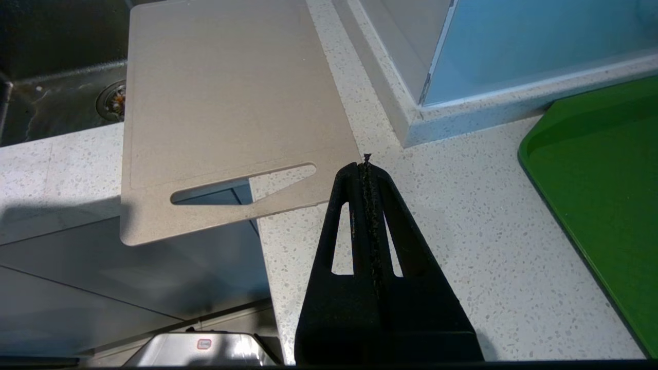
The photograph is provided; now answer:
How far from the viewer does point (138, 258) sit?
0.502 metres

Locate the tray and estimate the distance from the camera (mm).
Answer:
(606, 174), 347 mm

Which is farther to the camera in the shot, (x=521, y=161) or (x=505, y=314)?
(x=521, y=161)

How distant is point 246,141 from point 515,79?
0.944 ft

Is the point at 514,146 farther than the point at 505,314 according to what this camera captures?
Yes

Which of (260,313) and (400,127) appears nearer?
(400,127)

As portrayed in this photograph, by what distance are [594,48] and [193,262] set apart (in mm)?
623

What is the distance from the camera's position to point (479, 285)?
0.289 metres

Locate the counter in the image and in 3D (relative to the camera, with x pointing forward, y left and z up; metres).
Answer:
(462, 247), at (0.307, -0.123, -0.059)

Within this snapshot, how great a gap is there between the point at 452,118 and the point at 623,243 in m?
0.196

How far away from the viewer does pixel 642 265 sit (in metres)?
0.295

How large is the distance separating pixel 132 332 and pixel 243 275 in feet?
1.509

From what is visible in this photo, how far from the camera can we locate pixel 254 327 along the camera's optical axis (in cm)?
106.6

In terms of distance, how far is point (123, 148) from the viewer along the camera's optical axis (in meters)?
0.365

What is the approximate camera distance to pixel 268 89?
397mm

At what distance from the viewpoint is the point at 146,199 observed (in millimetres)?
335

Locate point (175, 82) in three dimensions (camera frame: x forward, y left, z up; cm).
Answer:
(40.7, 19.2, 12.5)

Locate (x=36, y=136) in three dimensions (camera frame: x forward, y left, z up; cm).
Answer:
(64.8, 58.2, 9.4)

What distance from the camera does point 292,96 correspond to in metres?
0.391
